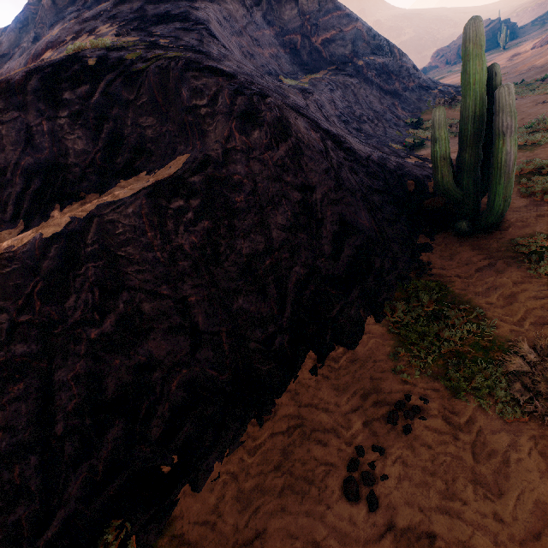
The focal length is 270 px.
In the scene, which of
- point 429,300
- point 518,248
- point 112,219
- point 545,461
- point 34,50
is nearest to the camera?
point 545,461

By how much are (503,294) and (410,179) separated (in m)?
4.65

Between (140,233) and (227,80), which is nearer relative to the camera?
(140,233)

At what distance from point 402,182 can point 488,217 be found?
2.63 m

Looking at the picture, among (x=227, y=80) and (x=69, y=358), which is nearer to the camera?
(x=69, y=358)

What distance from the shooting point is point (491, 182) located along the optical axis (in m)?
5.68

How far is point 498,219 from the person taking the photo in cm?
597

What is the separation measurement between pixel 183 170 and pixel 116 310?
2728 millimetres

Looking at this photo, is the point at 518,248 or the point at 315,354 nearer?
the point at 315,354

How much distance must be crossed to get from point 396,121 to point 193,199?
15.8 meters

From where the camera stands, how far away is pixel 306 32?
60.7ft

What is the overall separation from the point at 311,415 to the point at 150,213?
415 centimetres

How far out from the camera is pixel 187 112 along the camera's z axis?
18.8 feet

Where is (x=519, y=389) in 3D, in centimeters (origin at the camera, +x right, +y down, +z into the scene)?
(295, 138, 329)

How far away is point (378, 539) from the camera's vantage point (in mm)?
2811

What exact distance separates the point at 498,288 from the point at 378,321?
216cm

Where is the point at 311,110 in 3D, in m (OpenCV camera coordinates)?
(1.42, -6.26, 10.45)

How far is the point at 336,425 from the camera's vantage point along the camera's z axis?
390cm

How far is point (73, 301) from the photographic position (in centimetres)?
407

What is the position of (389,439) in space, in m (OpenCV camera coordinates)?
(1.48, 2.13, 3.52)

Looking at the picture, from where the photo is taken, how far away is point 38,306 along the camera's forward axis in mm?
3953

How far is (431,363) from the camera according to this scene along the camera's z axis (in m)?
4.16

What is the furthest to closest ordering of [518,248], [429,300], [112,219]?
1. [518,248]
2. [429,300]
3. [112,219]
